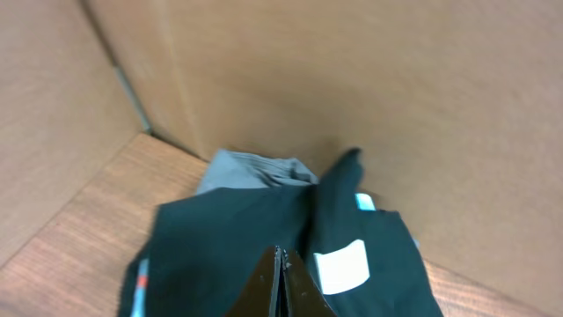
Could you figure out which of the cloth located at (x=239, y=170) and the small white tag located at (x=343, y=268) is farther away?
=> The cloth
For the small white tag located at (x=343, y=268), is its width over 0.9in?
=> Yes
